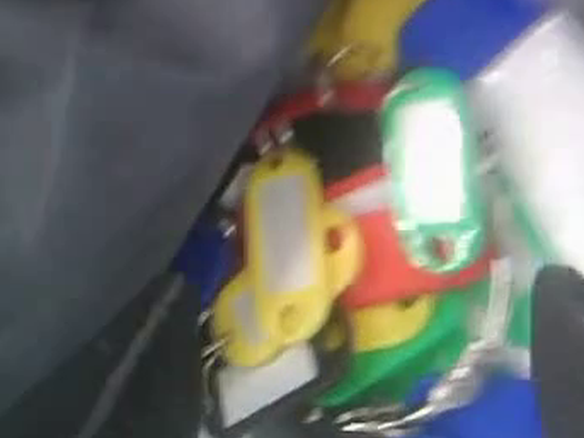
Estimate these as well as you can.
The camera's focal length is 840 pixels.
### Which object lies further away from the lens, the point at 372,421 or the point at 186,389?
The point at 372,421.

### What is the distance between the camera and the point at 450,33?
23.7 cm.

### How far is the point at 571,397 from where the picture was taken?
9.3 cm.

